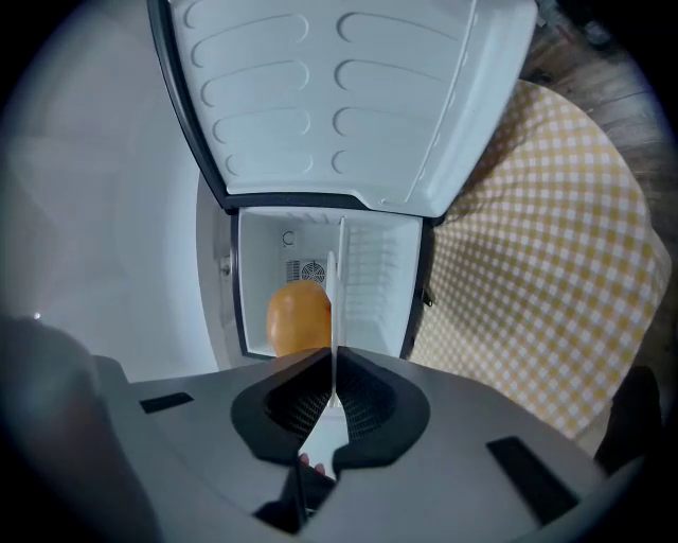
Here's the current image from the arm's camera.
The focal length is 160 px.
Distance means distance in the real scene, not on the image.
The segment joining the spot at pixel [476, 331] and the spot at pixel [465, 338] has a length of 31 mm.
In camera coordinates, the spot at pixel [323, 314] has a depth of 135 mm.
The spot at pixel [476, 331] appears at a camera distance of 226 mm.
